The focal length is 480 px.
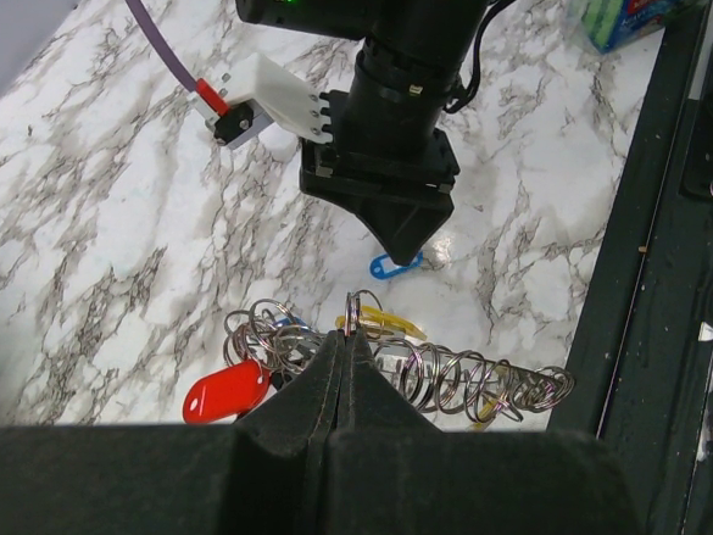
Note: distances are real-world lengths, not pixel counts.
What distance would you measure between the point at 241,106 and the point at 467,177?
24.6cm

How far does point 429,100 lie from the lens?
10.39 inches

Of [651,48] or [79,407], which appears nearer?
[79,407]

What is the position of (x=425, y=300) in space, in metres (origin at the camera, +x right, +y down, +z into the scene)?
(0.059, 0.028, 0.406)

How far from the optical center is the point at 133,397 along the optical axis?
410 mm

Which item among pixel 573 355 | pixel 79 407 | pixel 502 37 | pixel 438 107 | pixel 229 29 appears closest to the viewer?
pixel 438 107

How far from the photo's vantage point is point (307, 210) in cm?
46.2

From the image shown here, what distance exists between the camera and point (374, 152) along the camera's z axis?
28.4cm

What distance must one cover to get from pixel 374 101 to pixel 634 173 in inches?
11.50

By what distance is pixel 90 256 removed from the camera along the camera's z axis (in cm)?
47.8

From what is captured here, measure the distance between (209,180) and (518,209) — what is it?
12.07 inches

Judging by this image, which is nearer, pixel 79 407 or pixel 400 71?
pixel 400 71

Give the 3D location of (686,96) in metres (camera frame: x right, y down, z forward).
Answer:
(0.317, -0.164, 0.451)

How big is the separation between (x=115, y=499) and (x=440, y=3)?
245 mm

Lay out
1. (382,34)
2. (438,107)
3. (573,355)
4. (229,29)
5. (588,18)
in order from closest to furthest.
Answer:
(382,34) → (438,107) → (573,355) → (588,18) → (229,29)

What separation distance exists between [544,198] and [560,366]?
0.15m

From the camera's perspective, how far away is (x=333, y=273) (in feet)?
1.41

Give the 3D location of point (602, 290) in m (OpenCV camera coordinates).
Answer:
(0.204, 0.019, 0.388)

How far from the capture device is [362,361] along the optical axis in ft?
0.38

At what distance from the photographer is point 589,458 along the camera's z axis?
3.2 cm

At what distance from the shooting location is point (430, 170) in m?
0.29

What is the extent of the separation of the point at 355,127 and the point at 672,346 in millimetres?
296

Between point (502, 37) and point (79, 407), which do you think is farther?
point (502, 37)
